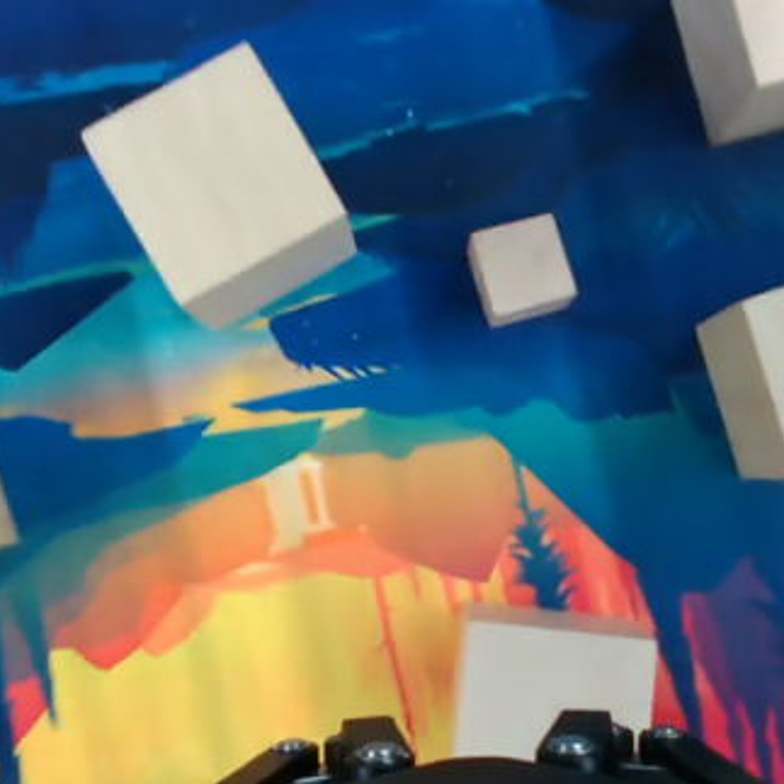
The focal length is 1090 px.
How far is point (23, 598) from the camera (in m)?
0.39
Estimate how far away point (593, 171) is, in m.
0.40
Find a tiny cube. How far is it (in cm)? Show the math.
Location: (523, 268)
Opposite edges: (507, 224), (536, 317)
Size in the image = sqrt((536 - 507)**2 + (317 - 224)**2) = 97 px
Physical size ~ 3.3 cm
Distance from the camera = focal length * physical size / size in the image = 1090 * 3.3 / 97 = 37.1 cm
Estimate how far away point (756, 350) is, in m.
0.34
